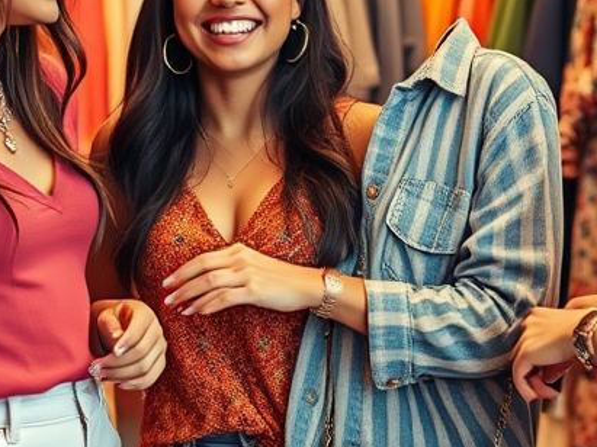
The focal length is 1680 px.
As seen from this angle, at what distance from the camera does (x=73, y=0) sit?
286 cm

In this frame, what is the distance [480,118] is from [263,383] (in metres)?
0.44

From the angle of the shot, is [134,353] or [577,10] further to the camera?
[577,10]

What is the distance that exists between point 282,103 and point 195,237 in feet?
0.75

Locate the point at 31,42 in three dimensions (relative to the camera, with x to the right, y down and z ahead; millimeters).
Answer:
(-327, -221, 2054)

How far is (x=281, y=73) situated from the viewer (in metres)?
2.32

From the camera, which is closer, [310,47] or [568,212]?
[310,47]

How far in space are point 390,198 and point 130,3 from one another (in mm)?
2049

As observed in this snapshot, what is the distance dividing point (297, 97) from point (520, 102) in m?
0.34

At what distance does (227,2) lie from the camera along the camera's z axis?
7.19ft

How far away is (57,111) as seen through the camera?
2.09 metres

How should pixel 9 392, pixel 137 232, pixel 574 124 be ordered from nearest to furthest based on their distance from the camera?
pixel 9 392
pixel 137 232
pixel 574 124

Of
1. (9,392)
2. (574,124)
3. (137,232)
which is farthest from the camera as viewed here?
(574,124)

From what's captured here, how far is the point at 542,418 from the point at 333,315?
1948 mm

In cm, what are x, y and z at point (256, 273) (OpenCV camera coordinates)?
(-5, 6, 207)

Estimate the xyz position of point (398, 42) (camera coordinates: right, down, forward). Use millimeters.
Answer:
(254, -458, 4246)

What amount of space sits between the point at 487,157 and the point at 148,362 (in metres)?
0.49

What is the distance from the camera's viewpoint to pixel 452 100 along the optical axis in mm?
2157

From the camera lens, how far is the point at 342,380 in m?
2.14

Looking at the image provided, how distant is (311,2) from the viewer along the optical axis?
2310 millimetres

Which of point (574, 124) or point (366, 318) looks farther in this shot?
point (574, 124)

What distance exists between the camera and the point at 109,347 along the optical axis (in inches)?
81.6

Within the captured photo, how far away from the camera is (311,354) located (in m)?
2.15
